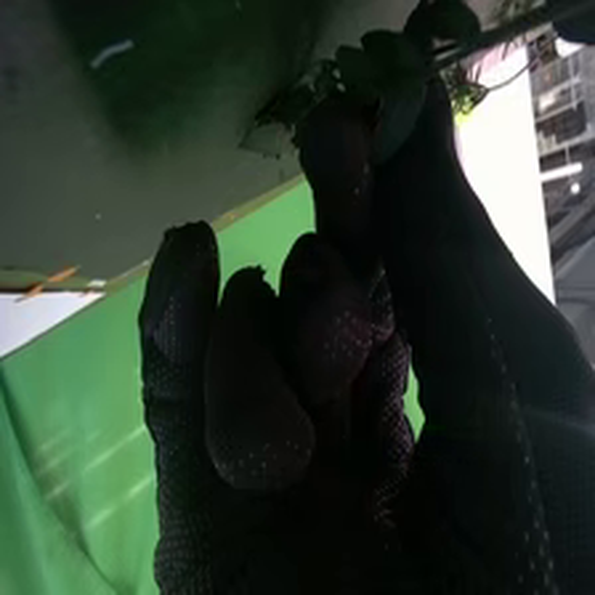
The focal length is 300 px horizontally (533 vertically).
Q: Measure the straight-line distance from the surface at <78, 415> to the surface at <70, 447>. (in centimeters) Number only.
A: 6.7
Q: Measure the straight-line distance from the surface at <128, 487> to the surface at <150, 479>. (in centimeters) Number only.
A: 7.5
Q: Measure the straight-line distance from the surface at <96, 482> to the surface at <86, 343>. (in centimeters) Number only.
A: 29.3
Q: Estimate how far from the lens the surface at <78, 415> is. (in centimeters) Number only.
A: 107.3
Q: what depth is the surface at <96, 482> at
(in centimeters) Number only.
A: 110.6
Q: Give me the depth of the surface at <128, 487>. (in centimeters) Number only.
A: 115.8
